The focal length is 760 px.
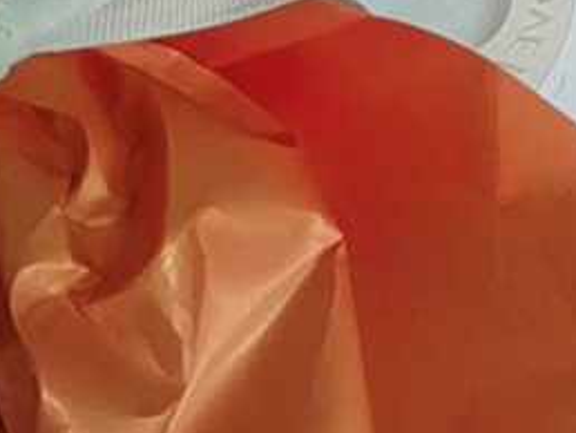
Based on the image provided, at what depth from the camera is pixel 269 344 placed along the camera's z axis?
99 millimetres

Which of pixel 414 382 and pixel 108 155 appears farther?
pixel 414 382

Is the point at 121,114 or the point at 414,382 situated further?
the point at 414,382

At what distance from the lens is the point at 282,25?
10.4cm

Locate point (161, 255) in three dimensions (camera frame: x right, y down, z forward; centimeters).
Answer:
(-1.4, 0.4, 8.5)

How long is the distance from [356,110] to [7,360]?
62 mm

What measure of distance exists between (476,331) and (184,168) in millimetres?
58

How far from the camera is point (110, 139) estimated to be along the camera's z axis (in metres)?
0.09

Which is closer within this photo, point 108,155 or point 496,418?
point 108,155

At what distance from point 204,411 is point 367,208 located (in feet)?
0.13

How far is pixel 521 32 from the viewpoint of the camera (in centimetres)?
19.7

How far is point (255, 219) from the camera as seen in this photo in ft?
0.31

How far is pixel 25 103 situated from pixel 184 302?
0.095 ft

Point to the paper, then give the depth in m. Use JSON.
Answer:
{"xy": [371, 277], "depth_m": 0.114}

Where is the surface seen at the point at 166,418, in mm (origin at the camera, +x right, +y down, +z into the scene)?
(-14, 24, 88)

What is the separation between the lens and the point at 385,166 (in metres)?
0.11

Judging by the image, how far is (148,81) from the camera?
0.09m

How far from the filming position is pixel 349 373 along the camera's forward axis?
4.09 inches
